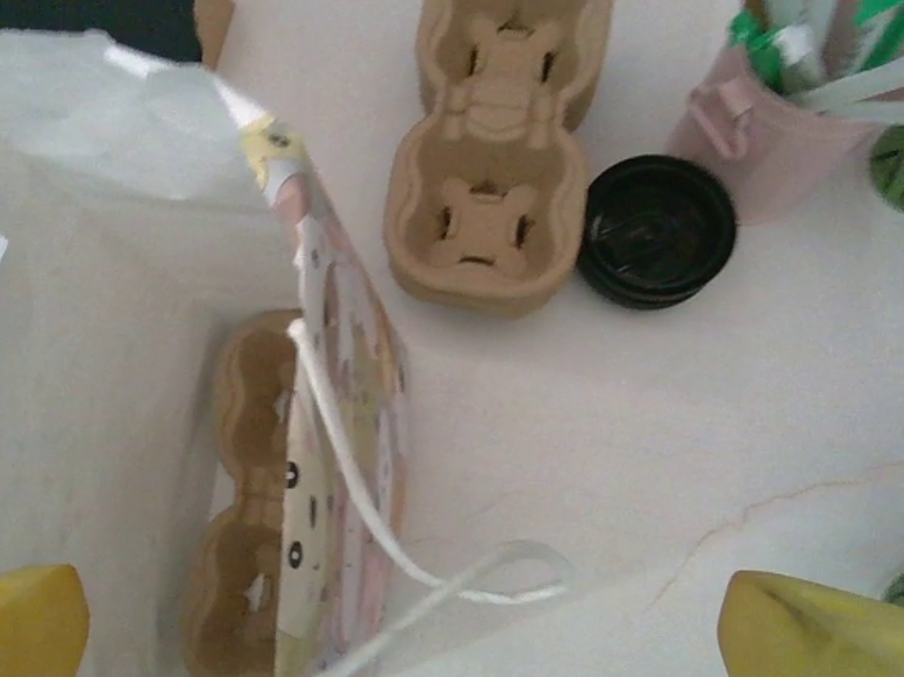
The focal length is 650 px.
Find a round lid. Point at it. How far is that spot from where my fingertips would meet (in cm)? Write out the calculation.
Where the fingertips would meet: at (404, 600), depth ≈ 9.4 cm
Round lid: at (658, 222), depth ≈ 39.0 cm
Forward = object depth − fingertip depth = 39.0 − 9.4 = 29.6 cm
Right of the fingertips ≈ 15.9 cm
Down from the fingertips ≈ -12.4 cm
Distance = √(forward² + right² + down²) = √(29.6² + 15.9² + (-12.4)²) = 35.8 cm
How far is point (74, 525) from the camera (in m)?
0.270
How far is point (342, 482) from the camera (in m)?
0.172
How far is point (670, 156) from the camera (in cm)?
38.1
